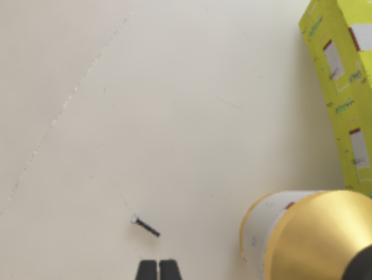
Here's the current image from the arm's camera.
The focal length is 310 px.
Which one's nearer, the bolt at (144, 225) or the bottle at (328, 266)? The bottle.
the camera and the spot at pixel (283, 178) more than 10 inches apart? No.
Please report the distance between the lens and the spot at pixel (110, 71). 9.3 inches.
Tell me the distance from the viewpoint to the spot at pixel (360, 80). 6.7 inches.
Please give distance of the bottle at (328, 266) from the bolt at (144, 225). 5.6 inches.
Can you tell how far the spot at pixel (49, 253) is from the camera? 8.4 inches.
